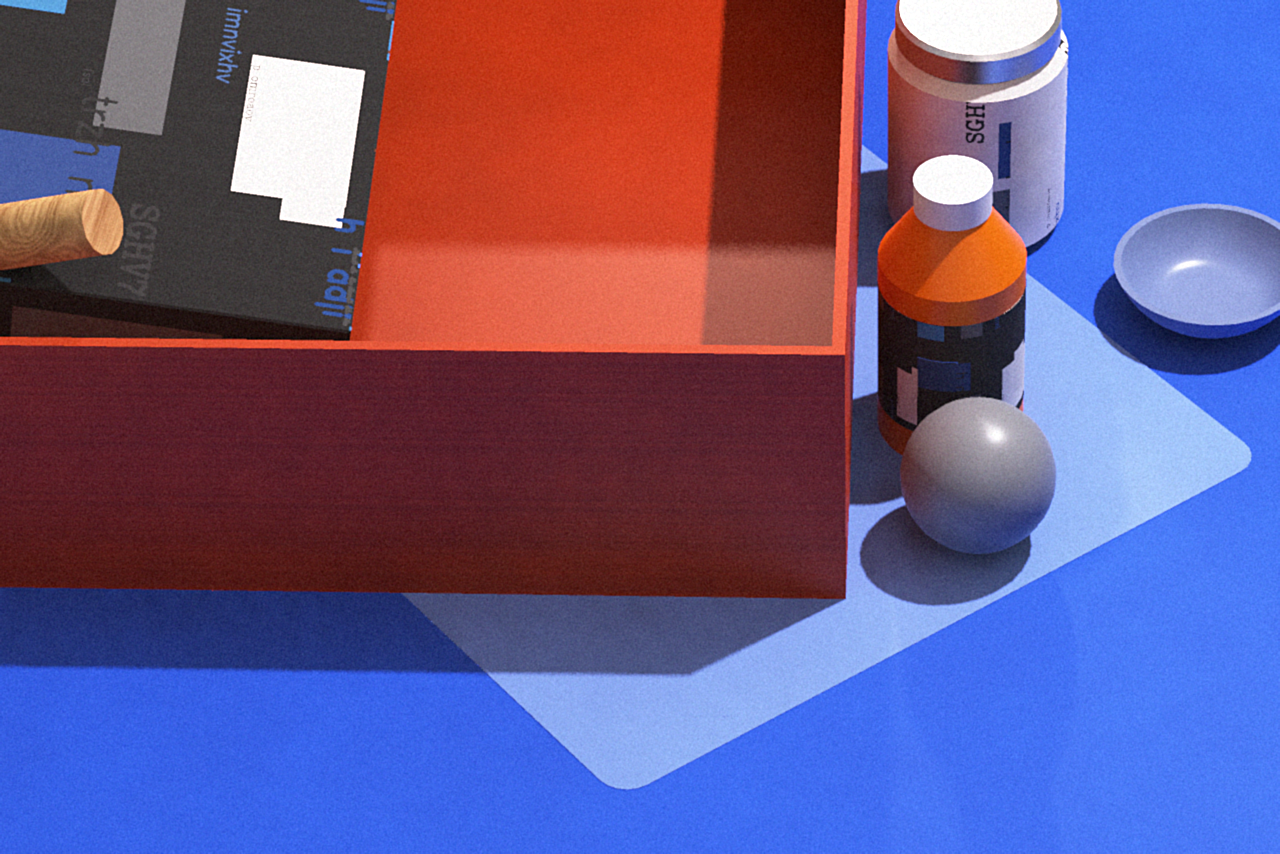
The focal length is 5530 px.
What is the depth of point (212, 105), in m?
2.154
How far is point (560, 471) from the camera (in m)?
2.058
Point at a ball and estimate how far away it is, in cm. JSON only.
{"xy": [978, 475], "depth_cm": 207.0}
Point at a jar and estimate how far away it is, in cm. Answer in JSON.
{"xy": [981, 102], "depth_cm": 218.8}
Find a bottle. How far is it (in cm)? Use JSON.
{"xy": [948, 300], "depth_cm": 209.5}
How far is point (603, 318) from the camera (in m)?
2.220
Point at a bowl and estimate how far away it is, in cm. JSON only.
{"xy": [1203, 269], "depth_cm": 223.2}
